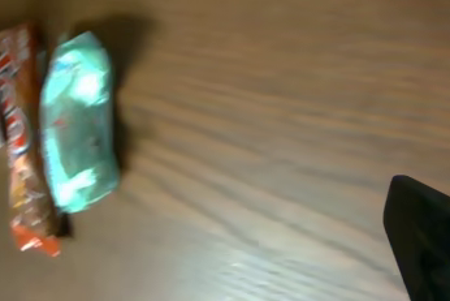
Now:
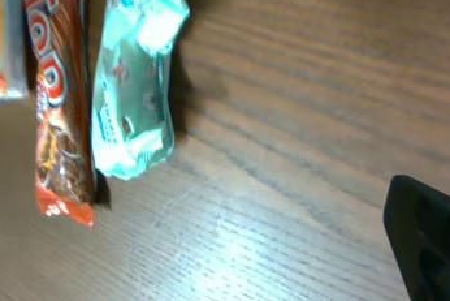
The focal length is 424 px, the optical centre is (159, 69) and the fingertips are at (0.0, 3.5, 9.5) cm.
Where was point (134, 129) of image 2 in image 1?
[77, 169]
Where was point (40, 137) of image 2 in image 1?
[12, 182]
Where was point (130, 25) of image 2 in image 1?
[65, 84]
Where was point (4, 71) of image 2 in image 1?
out of view
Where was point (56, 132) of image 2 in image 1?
[24, 176]
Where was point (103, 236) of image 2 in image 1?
[71, 265]
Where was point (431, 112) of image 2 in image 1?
[309, 137]
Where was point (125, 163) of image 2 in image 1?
[71, 199]
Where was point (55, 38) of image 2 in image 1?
[18, 96]
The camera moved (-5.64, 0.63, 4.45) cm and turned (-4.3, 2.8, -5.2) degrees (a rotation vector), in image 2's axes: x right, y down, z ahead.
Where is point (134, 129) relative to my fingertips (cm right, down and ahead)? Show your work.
Same point in image 1: (77, 169)
Lens distortion: small
Without the rotation = (77, 169) rotated by (4.3, -2.8, 5.2) degrees = (49, 128)
Shift in x = 49 - 134 = -85 px
Pixels from centre = 49 - 159 = -110 px
Depth = (focal length * move right - pixels from centre * move ahead) / shift = (424 * (-5.64) - (-110) * 4.45) / (-85) = (-2391.36 - (-489.5)) / (-85) = -1901.86 / (-85) = 22.4 cm
Right of the camera = (x - centre x) * depth / focal length = (134 - 159) * 22.4 / 424 = -1.3 cm
Down from the camera = (y - centre y) * depth / focal length = (129 - 69) * 22.4 / 424 = 3.2 cm
From the fingertips = (right, down, depth) - fingertips = (-1.3, 3.2, 22.4) - (0.0, 3.5, 9.5) = (-1.3, -0.3, 12.9) cm
Would closing now pinch that exact spot? no
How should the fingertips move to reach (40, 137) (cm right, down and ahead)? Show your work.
Same point in image 1: (12, 182)
Lens distortion: small
Without the rotation = (12, 182) rotated by (4.3, -2.8, 5.2) degrees = (-17, 136)
Shift in x = -17 - 40 = -57 px
Pixels from centre = -17 - 159 = -176 px
Depth = (focal length * move right - pixels from centre * move ahead) / shift = (424 * (-5.64) - (-176) * 4.45) / (-57) = (-2391.36 - (-783.2)) / (-57) = -1608.16 / (-57) = 28.2 cm
Right of the camera = (x - centre x) * depth / focal length = (40 - 159) * 28.2 / 424 = -7.9 cm
Down from the camera = (y - centre y) * depth / focal length = (137 - 69) * 28.2 / 424 = 4.5 cm
From the fingertips = (right, down, depth) - fingertips = (-7.9, 4.5, 28.2) - (0.0, 3.5, 9.5) = (-7.9, 1.0, 18.7) cm
Would closing now pinch that exact spot? no
